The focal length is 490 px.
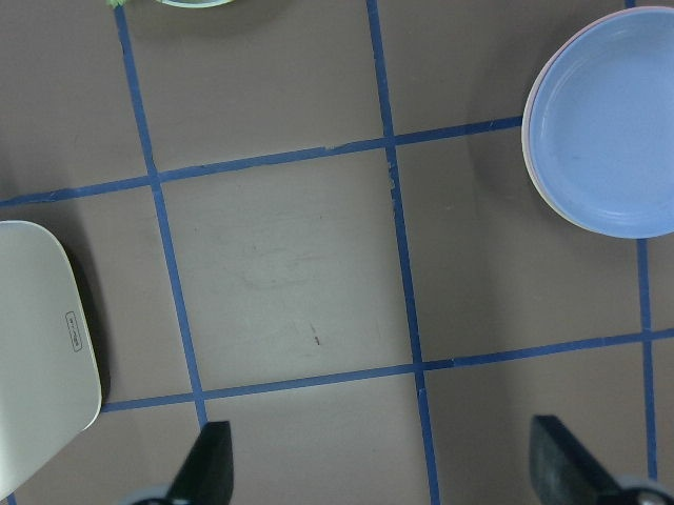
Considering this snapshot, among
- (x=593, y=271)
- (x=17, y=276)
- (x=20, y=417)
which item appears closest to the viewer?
(x=20, y=417)

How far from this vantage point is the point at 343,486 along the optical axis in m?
0.549

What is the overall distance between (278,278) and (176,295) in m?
0.110

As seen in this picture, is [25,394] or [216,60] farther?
[216,60]

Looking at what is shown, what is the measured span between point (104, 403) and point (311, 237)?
29.6cm

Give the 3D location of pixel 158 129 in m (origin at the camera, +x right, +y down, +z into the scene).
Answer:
(-0.181, -0.125, 0.488)

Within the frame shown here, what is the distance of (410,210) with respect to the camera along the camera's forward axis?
0.498 meters

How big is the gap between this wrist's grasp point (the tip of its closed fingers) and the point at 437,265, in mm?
360

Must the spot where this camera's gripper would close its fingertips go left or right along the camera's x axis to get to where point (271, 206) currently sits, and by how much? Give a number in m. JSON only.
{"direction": "left", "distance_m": 0.082}

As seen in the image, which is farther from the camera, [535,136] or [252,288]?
[252,288]

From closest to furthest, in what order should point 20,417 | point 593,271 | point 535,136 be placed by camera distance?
point 20,417 < point 535,136 < point 593,271

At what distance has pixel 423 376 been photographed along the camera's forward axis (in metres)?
0.526

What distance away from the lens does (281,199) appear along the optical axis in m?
0.497

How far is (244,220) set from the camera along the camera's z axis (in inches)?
19.71

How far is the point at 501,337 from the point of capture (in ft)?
1.696

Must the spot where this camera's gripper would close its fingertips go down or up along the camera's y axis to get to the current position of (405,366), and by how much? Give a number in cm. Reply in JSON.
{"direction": "down", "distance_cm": 6.3}

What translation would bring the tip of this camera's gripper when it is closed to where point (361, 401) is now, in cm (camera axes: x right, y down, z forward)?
(1.1, 10.3, 37.2)

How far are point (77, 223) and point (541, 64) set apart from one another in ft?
1.617

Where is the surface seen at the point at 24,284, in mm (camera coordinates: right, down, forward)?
(-278, 27, 430)

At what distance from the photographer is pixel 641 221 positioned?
47.4cm

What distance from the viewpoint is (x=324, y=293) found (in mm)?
513

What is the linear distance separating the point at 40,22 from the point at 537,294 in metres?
0.567

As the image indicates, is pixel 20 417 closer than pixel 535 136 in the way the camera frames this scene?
Yes

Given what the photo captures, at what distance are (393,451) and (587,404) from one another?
0.216 m

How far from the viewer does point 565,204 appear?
0.470 meters

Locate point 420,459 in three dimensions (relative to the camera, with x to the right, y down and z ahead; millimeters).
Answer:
(90, 227, 541)

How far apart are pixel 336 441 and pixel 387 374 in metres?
0.096
